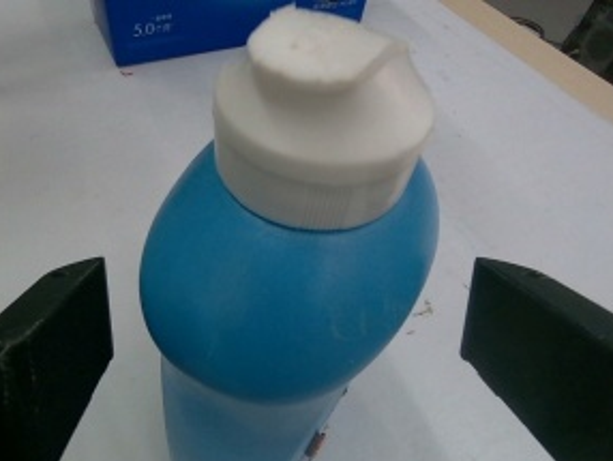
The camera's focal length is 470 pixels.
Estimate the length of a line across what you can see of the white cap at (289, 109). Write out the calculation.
Actual size ≈ 3.0 cm
Edge pixels: (217, 77), (413, 165)
Size in pixels = √((413 − 217)² + (165 − 77)²) = 215 px
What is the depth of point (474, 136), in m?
0.368
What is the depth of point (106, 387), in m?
0.232
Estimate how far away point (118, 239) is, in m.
0.289
